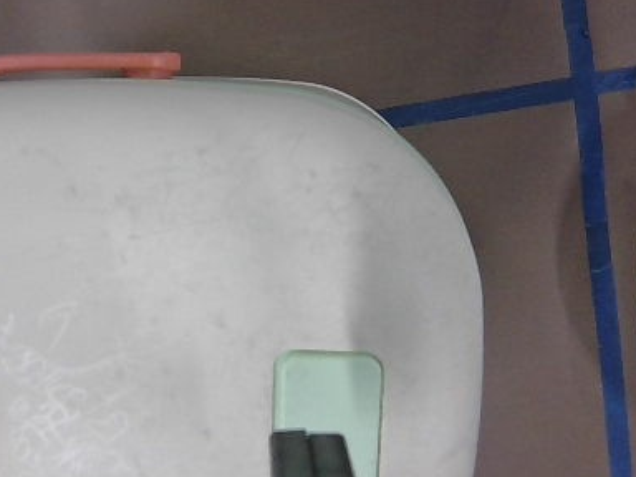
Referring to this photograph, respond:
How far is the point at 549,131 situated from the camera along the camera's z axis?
0.35 meters

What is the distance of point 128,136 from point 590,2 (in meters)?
0.24

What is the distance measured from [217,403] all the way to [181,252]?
38 mm

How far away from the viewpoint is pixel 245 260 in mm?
179

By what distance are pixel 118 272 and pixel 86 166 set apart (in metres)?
0.03

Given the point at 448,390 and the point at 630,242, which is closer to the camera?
the point at 448,390

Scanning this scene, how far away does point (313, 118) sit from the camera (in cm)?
18.2

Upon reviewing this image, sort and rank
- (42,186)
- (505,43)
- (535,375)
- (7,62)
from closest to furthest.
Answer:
(42,186)
(7,62)
(505,43)
(535,375)

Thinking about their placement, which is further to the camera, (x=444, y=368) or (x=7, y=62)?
(x=7, y=62)

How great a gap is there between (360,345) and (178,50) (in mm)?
213

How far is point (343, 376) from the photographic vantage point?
0.18m

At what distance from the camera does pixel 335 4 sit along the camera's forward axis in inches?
13.42

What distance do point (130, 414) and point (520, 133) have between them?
23.2 cm

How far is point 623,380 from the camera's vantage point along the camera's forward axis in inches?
14.83

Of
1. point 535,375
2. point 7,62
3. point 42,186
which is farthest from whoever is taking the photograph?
point 535,375

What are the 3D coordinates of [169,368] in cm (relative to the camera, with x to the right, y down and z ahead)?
(-3.6, 3.1, 18.4)

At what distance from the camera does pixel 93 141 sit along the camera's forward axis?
0.583 ft

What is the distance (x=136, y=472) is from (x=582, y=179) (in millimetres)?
247

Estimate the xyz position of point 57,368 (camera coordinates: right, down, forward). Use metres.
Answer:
(-0.064, 0.032, 0.186)

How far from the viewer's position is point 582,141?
351 millimetres

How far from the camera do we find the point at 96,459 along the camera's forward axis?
0.626 feet

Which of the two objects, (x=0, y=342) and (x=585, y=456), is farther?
(x=585, y=456)

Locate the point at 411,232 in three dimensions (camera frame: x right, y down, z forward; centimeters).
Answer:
(2.2, -0.1, 18.2)
